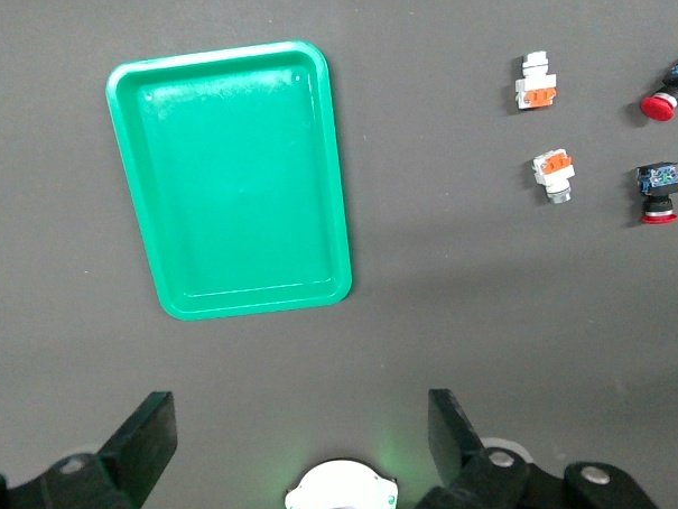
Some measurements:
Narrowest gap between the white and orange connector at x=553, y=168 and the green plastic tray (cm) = 24.6
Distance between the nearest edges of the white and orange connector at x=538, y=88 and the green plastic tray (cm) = 22.5
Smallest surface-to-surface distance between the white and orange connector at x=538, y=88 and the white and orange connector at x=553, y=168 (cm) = 5.7
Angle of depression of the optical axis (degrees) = 72
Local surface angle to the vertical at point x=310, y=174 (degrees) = 89
